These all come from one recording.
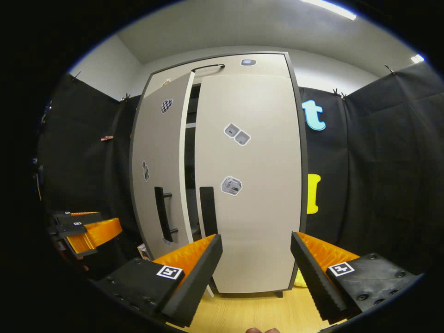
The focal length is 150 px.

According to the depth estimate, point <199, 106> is 36.5 centimetres from the camera.
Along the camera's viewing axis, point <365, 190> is 64.1 centimetres out.
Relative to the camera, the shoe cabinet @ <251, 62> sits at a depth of 36.4 centimetres.
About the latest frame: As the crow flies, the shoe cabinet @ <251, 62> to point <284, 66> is 10.7 centimetres.
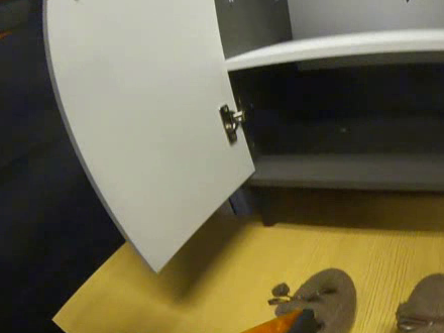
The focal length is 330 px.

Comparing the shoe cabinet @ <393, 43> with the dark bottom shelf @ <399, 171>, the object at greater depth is the dark bottom shelf.
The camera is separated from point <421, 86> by 55.5 centimetres.
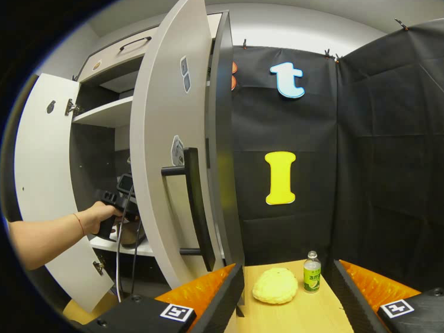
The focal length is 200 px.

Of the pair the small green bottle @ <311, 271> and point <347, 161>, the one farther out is point <347, 161>.
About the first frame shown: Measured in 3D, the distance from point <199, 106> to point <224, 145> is 14.3 centimetres.
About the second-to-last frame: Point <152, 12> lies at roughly 33.1 centimetres from the camera.
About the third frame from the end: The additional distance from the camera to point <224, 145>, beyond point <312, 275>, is 29.2 centimetres.
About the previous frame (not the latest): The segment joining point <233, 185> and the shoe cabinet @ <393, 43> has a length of 31.6 centimetres.
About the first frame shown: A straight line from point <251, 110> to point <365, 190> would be 100.4 centimetres long.
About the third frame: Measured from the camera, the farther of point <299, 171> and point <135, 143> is point <299, 171>.
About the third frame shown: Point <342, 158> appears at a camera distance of 94.4 centimetres.
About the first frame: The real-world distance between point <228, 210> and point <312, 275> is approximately 29.0 centimetres.
